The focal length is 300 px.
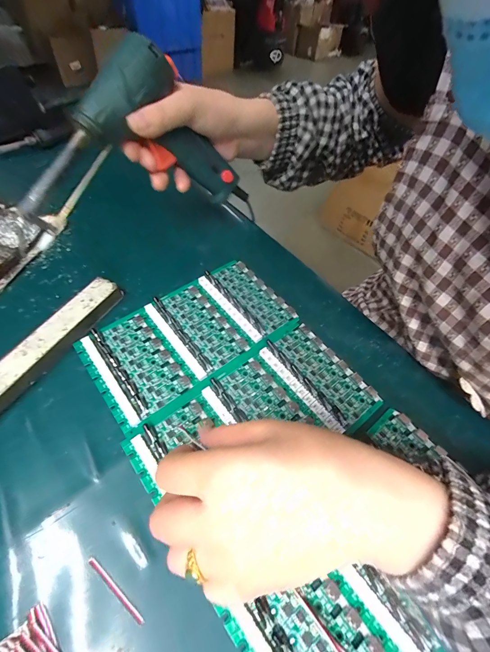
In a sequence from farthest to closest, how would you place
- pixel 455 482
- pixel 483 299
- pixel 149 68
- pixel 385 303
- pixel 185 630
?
1. pixel 385 303
2. pixel 149 68
3. pixel 483 299
4. pixel 185 630
5. pixel 455 482

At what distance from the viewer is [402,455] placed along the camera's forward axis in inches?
9.12

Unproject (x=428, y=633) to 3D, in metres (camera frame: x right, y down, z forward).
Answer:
(0.107, 0.180, 0.175)

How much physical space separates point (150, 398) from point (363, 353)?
198 mm

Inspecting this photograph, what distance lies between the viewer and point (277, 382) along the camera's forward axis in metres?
0.262

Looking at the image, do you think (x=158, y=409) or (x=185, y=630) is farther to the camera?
(x=158, y=409)

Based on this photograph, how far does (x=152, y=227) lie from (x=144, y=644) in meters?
0.356

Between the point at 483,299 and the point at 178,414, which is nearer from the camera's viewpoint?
the point at 483,299

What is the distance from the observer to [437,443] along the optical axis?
0.237 metres

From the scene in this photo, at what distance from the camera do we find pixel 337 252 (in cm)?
196.0

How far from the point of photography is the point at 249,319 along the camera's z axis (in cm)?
29.6

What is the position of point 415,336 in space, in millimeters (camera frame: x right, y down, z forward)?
(148, 9, 259)

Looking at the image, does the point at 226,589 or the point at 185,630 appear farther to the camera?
the point at 185,630

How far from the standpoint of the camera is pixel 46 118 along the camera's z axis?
45.6 cm

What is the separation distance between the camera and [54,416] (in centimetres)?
24.0

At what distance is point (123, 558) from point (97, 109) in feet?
1.041

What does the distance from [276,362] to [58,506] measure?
0.191m

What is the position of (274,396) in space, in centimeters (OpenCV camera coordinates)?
(2.5, 6.0, 25.4)

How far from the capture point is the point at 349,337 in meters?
0.295

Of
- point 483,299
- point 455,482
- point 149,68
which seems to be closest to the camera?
point 455,482

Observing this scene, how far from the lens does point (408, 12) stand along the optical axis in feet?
0.816

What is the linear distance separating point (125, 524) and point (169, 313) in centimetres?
17.4

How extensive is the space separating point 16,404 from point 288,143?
359 millimetres
